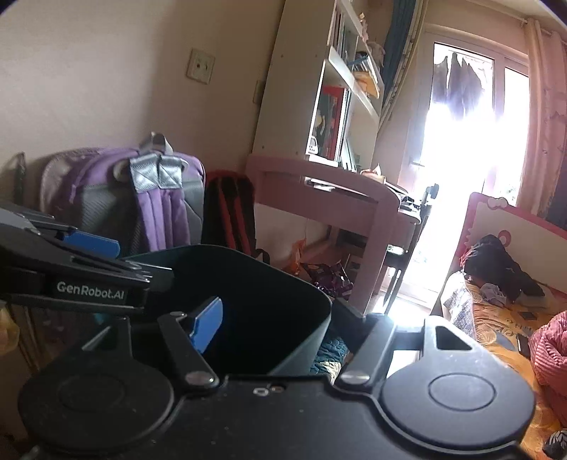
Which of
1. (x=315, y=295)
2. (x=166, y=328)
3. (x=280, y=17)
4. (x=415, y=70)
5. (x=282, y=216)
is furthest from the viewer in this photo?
(x=415, y=70)

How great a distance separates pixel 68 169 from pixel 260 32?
2.382 feet

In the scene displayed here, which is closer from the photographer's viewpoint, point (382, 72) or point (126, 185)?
point (126, 185)

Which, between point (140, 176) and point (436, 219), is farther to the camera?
point (436, 219)

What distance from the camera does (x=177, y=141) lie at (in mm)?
605

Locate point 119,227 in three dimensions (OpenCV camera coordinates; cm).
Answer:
(-22.7, -2.0, 33.2)

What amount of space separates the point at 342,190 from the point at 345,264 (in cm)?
89.4

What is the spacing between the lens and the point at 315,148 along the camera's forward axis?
0.823 meters

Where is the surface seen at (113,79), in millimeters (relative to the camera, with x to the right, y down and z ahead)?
(-335, -334, 388)

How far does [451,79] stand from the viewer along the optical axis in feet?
4.833

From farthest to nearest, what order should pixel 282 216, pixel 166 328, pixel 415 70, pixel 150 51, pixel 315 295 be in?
pixel 415 70, pixel 282 216, pixel 150 51, pixel 315 295, pixel 166 328

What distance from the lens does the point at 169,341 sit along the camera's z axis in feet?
0.241

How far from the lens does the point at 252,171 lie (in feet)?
2.733

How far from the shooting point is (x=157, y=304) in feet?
1.080

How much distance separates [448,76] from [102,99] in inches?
91.05

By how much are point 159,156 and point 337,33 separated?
77.6 cm

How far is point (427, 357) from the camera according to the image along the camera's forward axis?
0.061 meters

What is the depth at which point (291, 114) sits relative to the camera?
766 millimetres

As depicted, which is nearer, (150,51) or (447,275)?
(150,51)

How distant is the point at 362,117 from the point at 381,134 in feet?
1.082

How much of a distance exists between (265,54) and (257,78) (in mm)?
103

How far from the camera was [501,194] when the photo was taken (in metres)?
1.368

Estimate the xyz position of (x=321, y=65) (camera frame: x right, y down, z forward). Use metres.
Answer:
(0.139, -0.550, 0.682)
